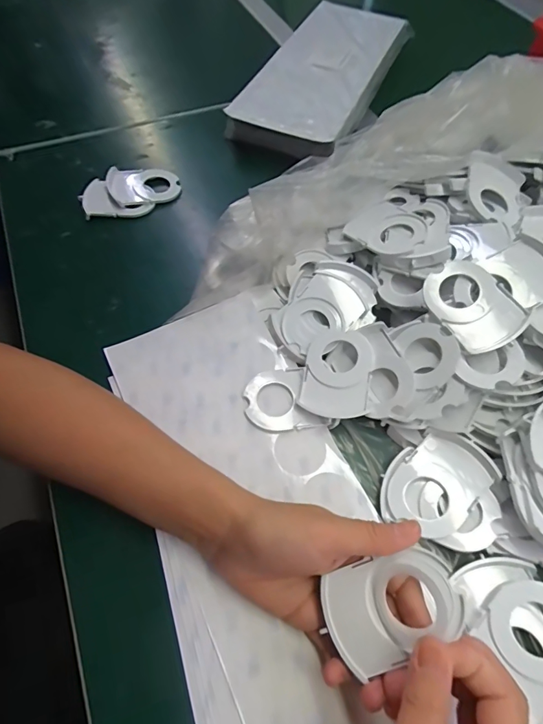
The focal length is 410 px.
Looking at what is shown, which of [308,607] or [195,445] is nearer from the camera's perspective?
[308,607]

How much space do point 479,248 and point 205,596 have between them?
33.9cm

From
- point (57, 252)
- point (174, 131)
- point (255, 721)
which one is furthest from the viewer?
point (174, 131)

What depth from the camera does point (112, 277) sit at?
408mm

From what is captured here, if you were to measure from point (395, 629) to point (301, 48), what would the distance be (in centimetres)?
64.7

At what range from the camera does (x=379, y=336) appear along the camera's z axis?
34.9 centimetres

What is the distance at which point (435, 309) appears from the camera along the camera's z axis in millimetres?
330

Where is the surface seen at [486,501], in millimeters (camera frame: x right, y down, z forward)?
(152, 99, 295)

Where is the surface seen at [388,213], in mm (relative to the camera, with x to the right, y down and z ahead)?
(111, -141, 395)

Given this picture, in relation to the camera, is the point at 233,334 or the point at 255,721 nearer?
the point at 255,721

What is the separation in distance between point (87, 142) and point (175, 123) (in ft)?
0.370

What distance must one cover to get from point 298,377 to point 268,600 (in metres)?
0.166

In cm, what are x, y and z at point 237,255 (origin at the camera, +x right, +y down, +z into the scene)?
(-3.3, -10.2, 39.4)

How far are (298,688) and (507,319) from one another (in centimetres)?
28.8

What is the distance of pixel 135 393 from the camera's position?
338 mm

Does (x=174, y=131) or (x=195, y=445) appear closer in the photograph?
(x=195, y=445)

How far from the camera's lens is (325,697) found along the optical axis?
0.812 ft

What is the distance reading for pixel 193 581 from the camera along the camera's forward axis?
11.02 inches

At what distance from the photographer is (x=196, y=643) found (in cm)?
26.1

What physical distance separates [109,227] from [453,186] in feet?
1.137

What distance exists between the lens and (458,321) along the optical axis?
0.324 m

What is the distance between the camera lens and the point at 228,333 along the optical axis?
37.4 centimetres

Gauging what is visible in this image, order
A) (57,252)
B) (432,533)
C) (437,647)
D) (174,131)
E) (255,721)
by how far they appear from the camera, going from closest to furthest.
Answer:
(437,647)
(255,721)
(432,533)
(57,252)
(174,131)
